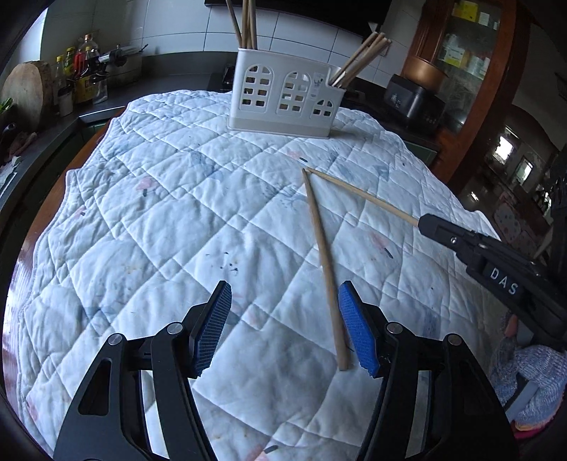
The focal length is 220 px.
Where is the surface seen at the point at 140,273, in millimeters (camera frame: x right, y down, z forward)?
(-116, 35, 144)

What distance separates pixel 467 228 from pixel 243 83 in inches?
18.47

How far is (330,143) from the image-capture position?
37.9 centimetres

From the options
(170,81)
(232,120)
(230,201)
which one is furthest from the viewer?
(170,81)

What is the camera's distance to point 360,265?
0.199 m

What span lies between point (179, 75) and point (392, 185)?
1.035m

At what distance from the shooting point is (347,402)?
112mm

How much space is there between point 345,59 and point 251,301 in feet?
4.324

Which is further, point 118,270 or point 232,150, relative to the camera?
point 232,150

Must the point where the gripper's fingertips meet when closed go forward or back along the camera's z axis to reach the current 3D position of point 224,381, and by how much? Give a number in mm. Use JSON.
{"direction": "back", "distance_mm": 20}

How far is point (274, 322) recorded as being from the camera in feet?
0.485

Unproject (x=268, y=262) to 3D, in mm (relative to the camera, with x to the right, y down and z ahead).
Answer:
(-14, 28, 179)

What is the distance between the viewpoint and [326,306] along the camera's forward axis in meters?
0.163

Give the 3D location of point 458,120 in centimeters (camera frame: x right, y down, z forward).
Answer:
(94.8, -59.8, 80.3)

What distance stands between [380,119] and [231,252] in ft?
2.915

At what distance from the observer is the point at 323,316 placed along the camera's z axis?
0.157m

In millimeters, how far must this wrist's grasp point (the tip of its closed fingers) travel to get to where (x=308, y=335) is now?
47

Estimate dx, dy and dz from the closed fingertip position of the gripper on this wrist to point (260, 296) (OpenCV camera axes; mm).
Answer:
(-19, 16, 28)

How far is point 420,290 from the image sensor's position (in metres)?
0.193

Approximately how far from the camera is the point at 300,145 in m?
0.344

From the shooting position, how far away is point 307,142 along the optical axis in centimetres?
35.8

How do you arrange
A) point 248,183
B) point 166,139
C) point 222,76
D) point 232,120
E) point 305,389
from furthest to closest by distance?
1. point 222,76
2. point 232,120
3. point 166,139
4. point 248,183
5. point 305,389

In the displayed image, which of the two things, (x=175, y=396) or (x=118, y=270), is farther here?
(x=118, y=270)

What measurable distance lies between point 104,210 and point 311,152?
0.990ft

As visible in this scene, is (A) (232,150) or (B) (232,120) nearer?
(A) (232,150)

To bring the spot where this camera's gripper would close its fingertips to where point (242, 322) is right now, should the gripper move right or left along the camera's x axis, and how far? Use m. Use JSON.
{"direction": "left", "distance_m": 0.030}

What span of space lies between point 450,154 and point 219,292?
4.078ft
